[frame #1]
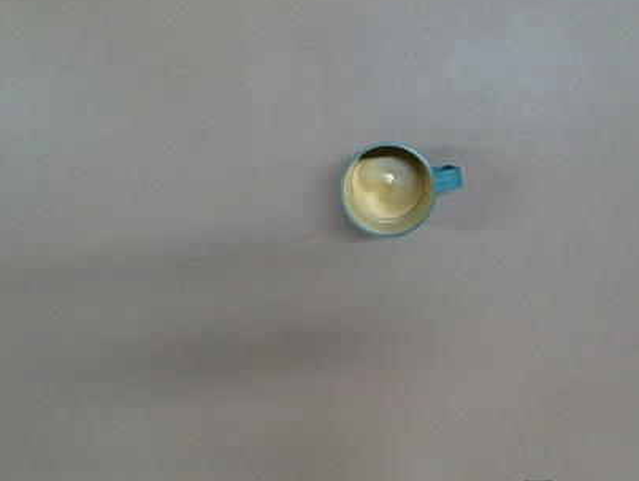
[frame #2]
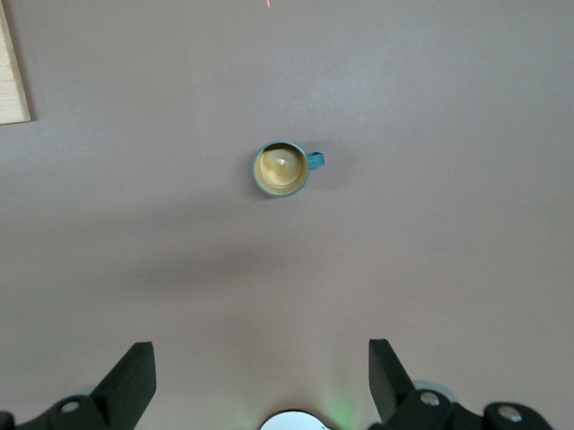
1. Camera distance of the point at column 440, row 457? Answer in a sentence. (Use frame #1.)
It's about 0.656 meters away.
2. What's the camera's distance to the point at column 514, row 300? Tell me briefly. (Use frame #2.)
Roughly 0.661 meters.
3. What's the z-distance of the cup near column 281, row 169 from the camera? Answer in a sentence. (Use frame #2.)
It's roughly 0.613 meters from the lens.
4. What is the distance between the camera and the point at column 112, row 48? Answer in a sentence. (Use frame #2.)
It's about 0.582 meters away.
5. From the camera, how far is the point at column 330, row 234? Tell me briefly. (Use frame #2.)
Roughly 0.640 meters from the viewpoint.
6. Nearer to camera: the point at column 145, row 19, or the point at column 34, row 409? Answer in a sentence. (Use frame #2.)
It looks like the point at column 145, row 19 is nearer.
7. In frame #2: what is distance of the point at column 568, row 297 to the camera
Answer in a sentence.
I'd estimate 0.658 meters.
